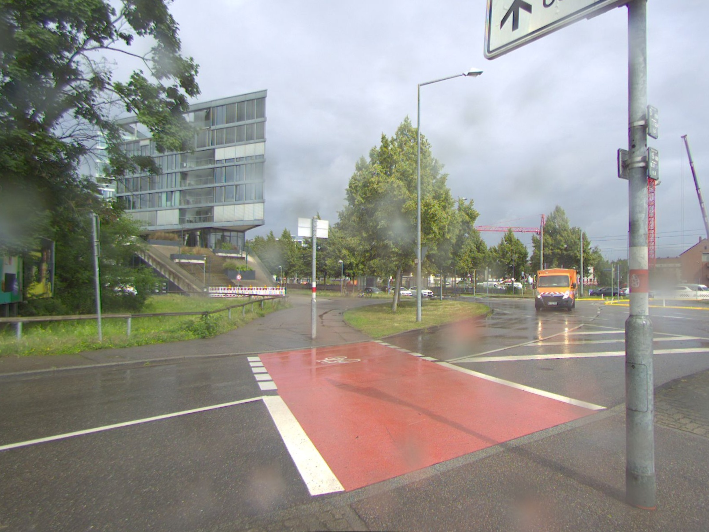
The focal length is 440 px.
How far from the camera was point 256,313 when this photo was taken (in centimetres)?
1995

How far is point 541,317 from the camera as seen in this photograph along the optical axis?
85.9ft

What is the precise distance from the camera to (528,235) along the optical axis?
78.3 m

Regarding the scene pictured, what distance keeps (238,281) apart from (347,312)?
106 ft

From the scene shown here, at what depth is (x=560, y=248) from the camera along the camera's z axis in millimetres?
73524

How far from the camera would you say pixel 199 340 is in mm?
12326

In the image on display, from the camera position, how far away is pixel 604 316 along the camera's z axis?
296cm

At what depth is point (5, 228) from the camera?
12.0 metres

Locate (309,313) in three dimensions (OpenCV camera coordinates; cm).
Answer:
(-131, 133, 1267)

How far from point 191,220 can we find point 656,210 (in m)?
72.7

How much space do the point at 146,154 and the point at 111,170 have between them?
1158 mm

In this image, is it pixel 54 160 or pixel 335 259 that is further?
pixel 335 259

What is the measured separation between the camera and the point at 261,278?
1981 inches

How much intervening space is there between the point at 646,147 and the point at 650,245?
622 mm

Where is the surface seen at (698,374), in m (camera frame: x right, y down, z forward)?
(5.10, 1.54, 6.44)

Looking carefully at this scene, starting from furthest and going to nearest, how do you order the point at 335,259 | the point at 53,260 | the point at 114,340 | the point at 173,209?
1. the point at 173,209
2. the point at 335,259
3. the point at 53,260
4. the point at 114,340

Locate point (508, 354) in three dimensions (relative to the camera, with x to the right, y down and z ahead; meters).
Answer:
(3.25, 1.81, 9.21)

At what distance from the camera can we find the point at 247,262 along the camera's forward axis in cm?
5607

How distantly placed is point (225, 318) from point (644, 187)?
13.9m

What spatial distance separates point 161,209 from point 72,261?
178 feet

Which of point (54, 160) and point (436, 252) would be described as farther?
point (436, 252)

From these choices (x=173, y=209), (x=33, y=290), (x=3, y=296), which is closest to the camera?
(x=3, y=296)

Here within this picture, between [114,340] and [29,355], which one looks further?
[114,340]
